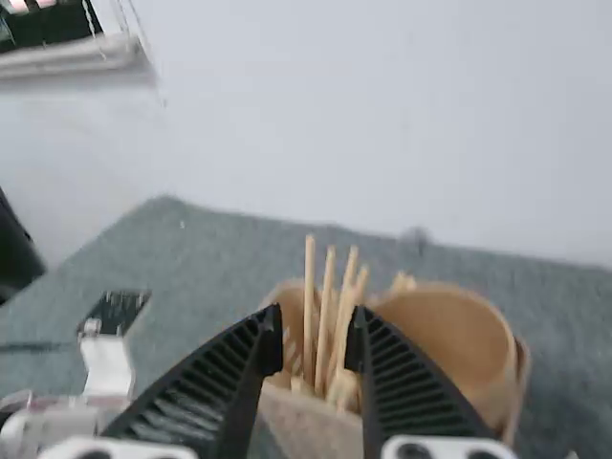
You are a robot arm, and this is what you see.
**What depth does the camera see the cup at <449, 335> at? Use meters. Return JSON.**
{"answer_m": 0.244}

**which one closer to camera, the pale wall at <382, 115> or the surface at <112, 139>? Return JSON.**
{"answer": "pale wall at <382, 115>"}

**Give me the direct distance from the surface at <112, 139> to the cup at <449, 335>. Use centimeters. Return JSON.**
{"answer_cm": 70.9}

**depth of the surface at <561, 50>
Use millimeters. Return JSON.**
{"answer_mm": 366}

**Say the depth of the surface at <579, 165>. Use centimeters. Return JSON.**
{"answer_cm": 42.2}

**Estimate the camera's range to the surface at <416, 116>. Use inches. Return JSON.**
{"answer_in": 18.6}

